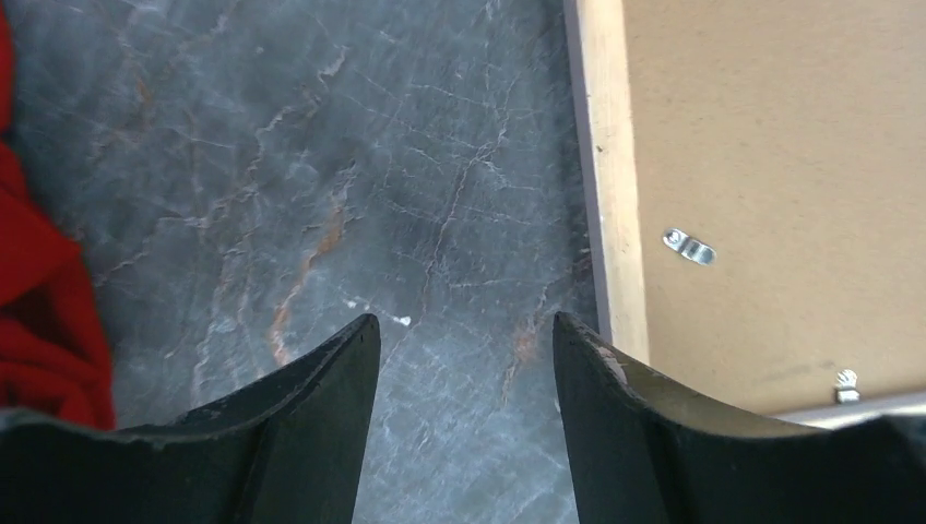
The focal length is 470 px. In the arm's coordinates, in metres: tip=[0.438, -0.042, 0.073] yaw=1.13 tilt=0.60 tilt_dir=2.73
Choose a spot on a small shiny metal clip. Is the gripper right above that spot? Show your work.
Small shiny metal clip: at (846, 379)
Where the gripper would land: (468, 268)
Gap right in the image: about 0.173 m
Gap up in the image: about -0.053 m
Image right, in the arm's axes = (cos(yaw), sin(yaw)) = (cos(1.13), sin(1.13)) = (0.427, 0.904)
Image up, in the arm's axes = (-sin(yaw), cos(yaw)) = (-0.904, 0.427)
Move = gap right * image right + gap up * image up = 0.173 * (0.427, 0.904) + (-0.053) * (-0.904, 0.427) = (0.122, 0.134) m
Target = tip + move = (0.438, -0.042) + (0.122, 0.134) = (0.560, 0.092) m
Length of the move = sqrt(0.122^2 + 0.134^2) = 0.181 m
Lined up (within 0.02 m)? 0.181 >= 0.02, so no
